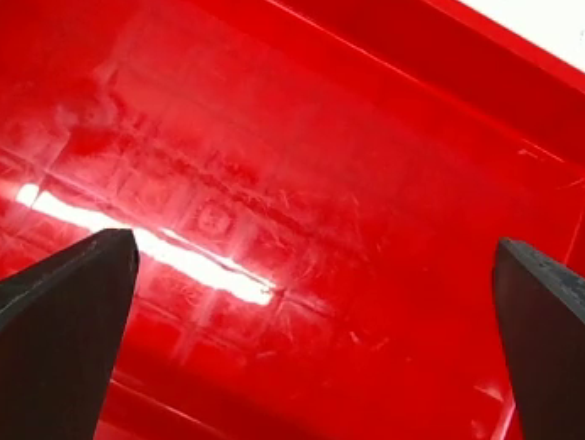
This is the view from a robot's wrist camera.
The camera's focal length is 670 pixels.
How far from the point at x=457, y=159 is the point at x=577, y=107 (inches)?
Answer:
My estimate is 3.2 inches.
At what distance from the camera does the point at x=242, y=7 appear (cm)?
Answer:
Somewhere near 42.2 centimeters.
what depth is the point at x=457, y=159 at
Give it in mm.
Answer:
Around 428 millimeters.
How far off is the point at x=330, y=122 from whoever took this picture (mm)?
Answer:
Around 419 millimeters.
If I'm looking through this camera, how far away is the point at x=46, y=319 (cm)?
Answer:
Depth: 11.1 centimeters.
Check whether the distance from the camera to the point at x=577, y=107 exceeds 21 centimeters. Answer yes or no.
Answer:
yes
